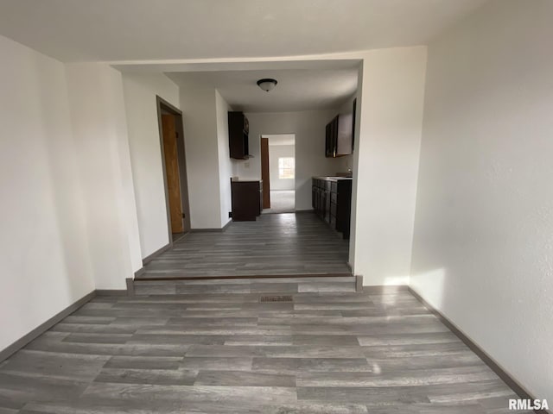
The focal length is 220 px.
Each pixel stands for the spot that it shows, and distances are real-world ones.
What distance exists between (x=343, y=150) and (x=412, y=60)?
2.32 meters

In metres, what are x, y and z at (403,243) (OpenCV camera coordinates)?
(1.32, 0.38, 2.29)

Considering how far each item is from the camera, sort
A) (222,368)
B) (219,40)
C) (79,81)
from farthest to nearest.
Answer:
(79,81)
(219,40)
(222,368)

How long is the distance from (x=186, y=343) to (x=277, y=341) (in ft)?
2.34

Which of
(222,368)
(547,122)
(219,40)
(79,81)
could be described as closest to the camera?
(547,122)

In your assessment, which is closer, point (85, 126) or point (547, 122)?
point (547, 122)

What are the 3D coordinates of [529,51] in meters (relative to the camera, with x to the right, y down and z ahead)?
(1.36, -0.84, 1.18)

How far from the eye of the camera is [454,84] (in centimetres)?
168

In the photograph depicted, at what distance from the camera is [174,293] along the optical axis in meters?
2.40

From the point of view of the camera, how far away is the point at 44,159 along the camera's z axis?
6.21 feet

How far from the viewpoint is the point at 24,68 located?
173 cm

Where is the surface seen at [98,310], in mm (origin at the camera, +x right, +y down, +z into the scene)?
(-1751, 1013, 2164)

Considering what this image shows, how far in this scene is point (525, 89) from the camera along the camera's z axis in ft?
3.96

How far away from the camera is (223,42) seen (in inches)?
70.1

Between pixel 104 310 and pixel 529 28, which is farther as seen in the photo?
pixel 104 310

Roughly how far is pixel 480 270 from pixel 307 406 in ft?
4.67

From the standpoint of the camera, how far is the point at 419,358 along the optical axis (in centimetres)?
154

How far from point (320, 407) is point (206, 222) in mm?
3420

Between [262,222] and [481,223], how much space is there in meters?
3.79

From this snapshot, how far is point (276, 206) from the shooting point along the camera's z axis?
22.8 ft

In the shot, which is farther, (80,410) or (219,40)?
(219,40)

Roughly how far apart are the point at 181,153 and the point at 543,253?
434 centimetres

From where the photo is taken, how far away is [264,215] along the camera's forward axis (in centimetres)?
555
